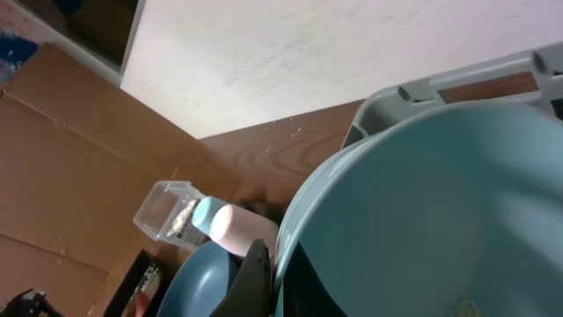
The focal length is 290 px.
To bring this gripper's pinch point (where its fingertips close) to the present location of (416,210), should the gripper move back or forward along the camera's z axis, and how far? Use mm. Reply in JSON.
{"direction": "forward", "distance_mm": 27}

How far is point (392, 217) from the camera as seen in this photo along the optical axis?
0.395 feet

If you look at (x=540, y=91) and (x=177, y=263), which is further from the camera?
(x=177, y=263)

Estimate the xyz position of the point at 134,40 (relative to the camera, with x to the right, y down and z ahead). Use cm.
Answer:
(-34.5, -27.7, 67.6)

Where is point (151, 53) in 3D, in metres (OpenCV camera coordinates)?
(-0.308, -0.251, 0.687)

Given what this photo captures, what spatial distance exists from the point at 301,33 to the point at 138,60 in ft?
1.82

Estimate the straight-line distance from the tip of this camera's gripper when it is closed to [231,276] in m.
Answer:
0.33

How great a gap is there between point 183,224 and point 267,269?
54.6cm

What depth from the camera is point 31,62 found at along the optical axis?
93.9cm

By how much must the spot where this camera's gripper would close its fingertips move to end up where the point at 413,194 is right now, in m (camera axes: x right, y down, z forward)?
(0.057, -0.019, 0.025)

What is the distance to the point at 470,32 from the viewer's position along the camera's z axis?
29.0cm

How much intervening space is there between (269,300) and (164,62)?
0.74 meters

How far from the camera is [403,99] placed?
0.854ft

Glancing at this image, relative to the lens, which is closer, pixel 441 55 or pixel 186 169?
pixel 441 55

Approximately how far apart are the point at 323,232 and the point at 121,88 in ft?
3.87

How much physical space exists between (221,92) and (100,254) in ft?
2.63

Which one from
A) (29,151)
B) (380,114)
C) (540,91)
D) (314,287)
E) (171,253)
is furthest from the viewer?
(29,151)

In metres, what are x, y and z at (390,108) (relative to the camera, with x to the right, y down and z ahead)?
(0.108, -0.047, 0.277)

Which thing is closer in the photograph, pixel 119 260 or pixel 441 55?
pixel 441 55

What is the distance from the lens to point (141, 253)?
0.77 metres

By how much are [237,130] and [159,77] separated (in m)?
0.26

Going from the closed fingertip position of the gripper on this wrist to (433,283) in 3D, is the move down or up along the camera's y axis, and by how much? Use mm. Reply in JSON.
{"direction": "down", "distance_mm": 21}

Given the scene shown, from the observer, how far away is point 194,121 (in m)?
1.02

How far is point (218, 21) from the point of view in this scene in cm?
46.5

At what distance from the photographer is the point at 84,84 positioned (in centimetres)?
101.5

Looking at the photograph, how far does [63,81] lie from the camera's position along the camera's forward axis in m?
0.98

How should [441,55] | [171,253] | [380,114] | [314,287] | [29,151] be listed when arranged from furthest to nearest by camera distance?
[29,151] > [171,253] > [441,55] > [380,114] > [314,287]
